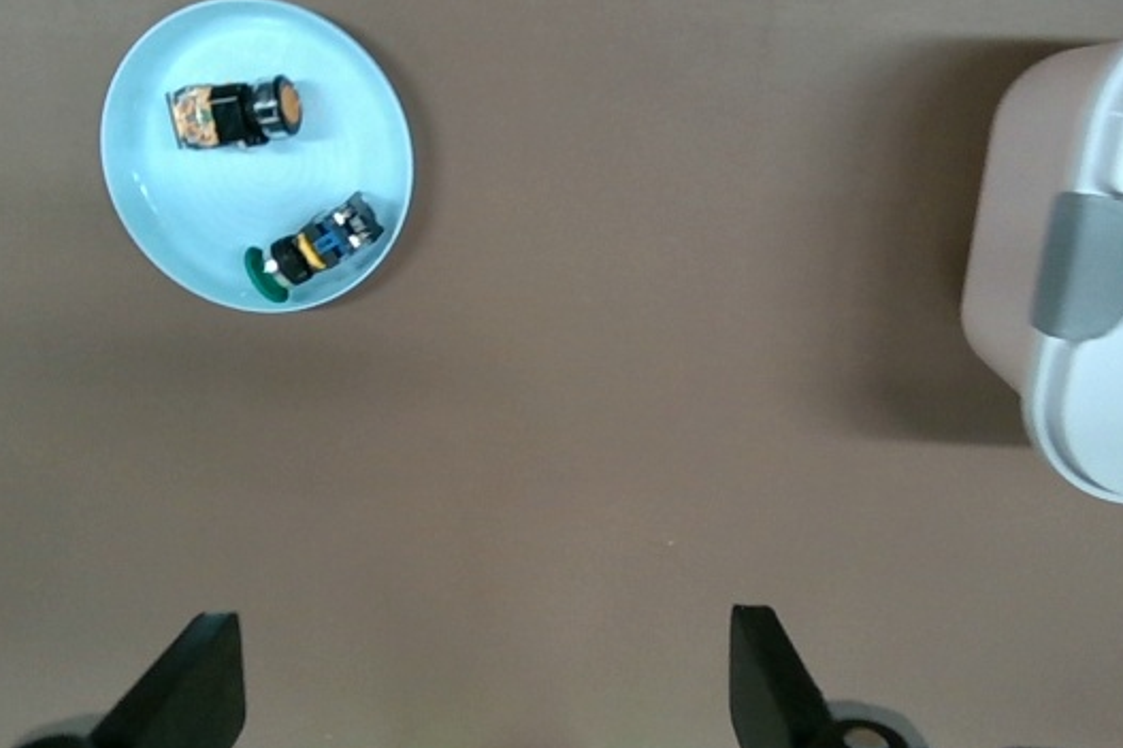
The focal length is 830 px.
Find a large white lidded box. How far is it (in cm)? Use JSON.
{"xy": [1113, 282], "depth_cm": 35.5}
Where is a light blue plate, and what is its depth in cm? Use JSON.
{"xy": [359, 111], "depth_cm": 48.9}
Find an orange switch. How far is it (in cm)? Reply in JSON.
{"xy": [239, 118], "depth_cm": 46.5}
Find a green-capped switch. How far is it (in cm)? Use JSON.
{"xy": [314, 250], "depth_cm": 47.6}
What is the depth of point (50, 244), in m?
0.518
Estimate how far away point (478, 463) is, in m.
0.555
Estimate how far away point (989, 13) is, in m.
0.471
